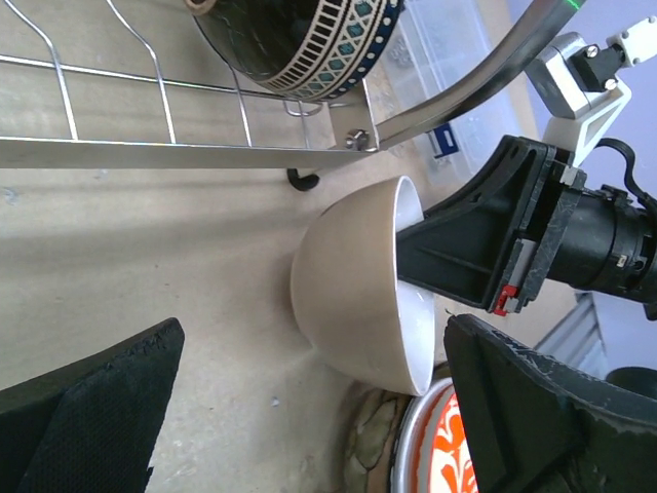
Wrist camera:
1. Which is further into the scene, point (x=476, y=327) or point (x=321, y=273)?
point (x=321, y=273)
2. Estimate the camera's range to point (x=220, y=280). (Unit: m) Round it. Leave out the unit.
0.25
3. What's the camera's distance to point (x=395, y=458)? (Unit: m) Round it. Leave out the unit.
0.22
